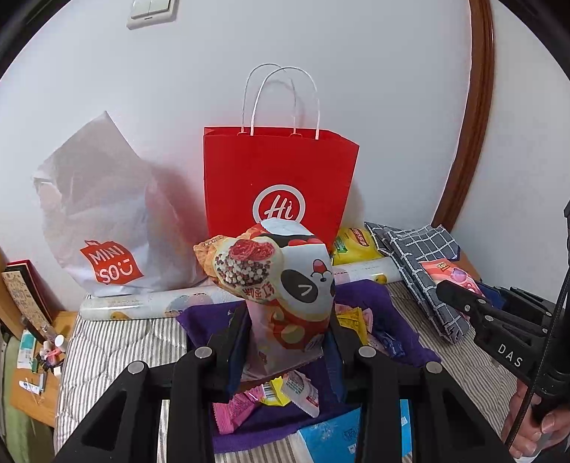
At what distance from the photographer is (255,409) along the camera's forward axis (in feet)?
0.706

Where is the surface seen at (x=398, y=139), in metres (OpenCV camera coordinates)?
(0.264, -0.222, 0.462)

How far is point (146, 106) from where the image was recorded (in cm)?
29.3

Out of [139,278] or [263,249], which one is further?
[139,278]

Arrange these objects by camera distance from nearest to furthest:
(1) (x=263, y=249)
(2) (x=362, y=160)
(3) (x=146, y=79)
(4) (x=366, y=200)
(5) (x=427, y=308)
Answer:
(1) (x=263, y=249), (3) (x=146, y=79), (5) (x=427, y=308), (2) (x=362, y=160), (4) (x=366, y=200)

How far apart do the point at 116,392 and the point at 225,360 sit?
0.138ft

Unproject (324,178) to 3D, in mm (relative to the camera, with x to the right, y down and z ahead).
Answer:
(60, -82, 343)

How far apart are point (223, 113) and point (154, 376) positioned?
386 mm

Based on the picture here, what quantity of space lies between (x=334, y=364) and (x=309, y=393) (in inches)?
7.41

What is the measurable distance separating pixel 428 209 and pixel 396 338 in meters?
0.485

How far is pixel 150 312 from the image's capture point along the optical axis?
0.997 feet

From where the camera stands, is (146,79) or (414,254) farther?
(414,254)

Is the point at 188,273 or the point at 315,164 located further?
the point at 188,273

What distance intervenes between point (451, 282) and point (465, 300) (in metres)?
0.025

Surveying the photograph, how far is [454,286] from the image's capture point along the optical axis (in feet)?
0.474

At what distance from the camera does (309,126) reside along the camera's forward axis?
1.319ft

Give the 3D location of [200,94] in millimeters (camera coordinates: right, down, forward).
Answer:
(-139, -232, 314)

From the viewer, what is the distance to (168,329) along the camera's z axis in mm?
309

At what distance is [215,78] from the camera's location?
306 millimetres

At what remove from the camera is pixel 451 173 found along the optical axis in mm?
554

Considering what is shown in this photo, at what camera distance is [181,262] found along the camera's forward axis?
0.353m

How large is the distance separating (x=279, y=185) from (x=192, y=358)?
293 mm

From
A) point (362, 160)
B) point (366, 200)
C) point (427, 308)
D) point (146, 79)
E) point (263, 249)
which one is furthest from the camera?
point (366, 200)
